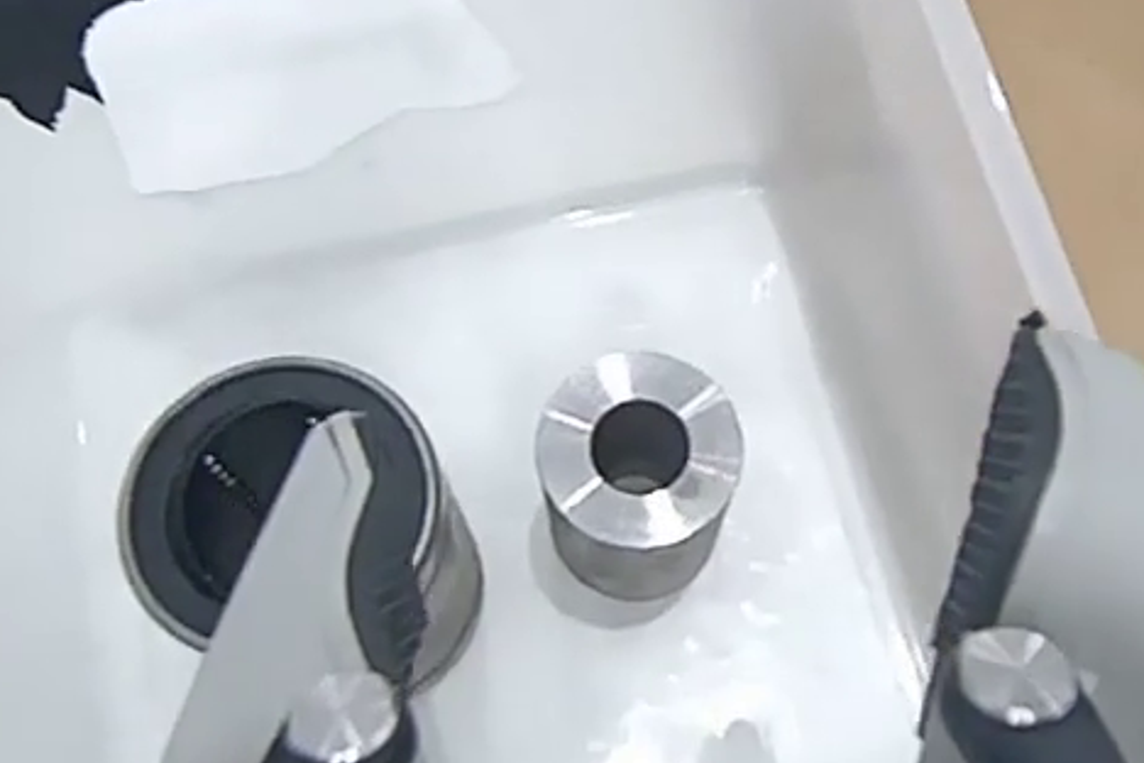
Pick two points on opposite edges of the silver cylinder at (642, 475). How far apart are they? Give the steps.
Actual size ≈ 3.7 cm
Endpoints: (539, 475), (741, 475)
Apparent size = 741 − 539 = 202 px
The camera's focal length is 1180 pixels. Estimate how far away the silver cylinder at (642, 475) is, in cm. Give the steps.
Distance = focal length × actual size / apparent size = 1180 × 3.7 / 202 = 21.6 cm
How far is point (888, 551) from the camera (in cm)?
26.1
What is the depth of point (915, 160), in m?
0.212
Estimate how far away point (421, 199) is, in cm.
26.8
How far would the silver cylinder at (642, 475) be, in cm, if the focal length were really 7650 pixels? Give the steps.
Distance = focal length × actual size / apparent size = 7650 × 3.7 / 202 = 140.1 cm
